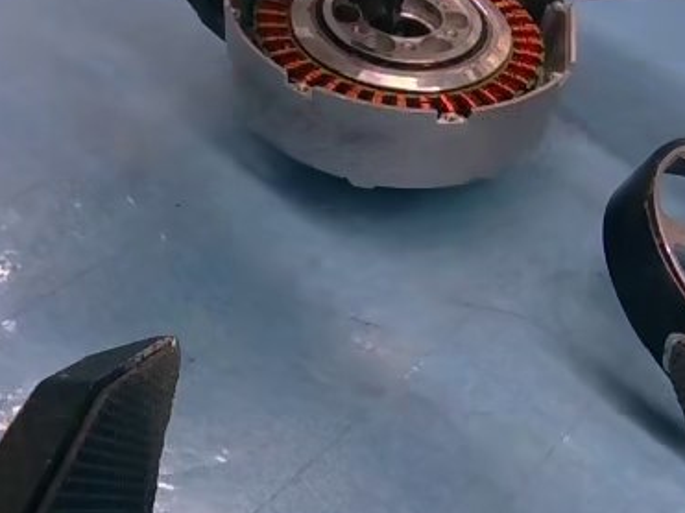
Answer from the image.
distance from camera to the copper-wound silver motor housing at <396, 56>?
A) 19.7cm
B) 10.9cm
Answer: A
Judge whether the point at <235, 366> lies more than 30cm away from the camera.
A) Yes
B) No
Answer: B
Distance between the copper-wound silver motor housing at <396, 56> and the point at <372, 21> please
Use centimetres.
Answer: 1.5cm
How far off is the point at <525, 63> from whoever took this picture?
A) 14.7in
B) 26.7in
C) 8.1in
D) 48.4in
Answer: C
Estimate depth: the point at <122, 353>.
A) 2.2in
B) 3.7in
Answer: B
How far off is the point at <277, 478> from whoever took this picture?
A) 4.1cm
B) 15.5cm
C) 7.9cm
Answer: B
